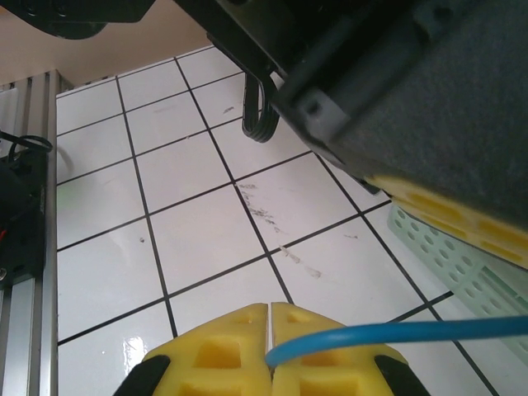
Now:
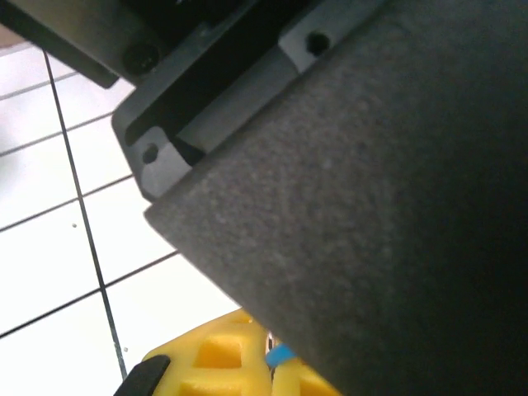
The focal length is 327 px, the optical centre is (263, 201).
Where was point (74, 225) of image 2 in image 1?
[142, 240]
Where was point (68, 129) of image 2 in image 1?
[136, 155]
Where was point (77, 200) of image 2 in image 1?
[144, 217]
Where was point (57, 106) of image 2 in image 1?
[128, 134]
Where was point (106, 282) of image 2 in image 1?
[169, 292]
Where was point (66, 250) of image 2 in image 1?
[134, 262]
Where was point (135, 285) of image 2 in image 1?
[195, 297]
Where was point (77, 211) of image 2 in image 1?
[144, 228]
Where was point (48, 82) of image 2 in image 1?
[120, 113]
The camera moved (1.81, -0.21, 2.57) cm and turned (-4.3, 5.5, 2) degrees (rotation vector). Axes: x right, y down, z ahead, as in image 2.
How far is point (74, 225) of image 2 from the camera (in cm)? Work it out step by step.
Match in image 1: (142, 240)
Lens distortion: small
Without the rotation = (142, 240) rotated by (4.3, -5.5, -2) degrees = (107, 221)
Disparity in x = 107 - 74 = 33 px
Pixels from centre = 107 - 263 = -156 px
Depth = (focal length · move right - pixels from centre · move ahead) / disparity = (327 · 1.81 - (-156) · 2.57) / 33 = (591.87 - (-400.92)) / 33 = 992.79 / 33 = 30.1 cm
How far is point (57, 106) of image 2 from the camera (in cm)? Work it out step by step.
Match in image 1: (128, 134)
Lens distortion: small
Without the rotation = (128, 134) rotated by (4.3, -5.5, -2) degrees = (84, 110)
Disparity in x = 84 - 57 = 27 px
Pixels from centre = 84 - 263 = -179 px
Depth = (focal length · move right - pixels from centre · move ahead) / disparity = (327 · 1.81 - (-179) · 2.57) / 27 = (591.87 - (-460.03)) / 27 = 1051.9 / 27 = 39.0 cm
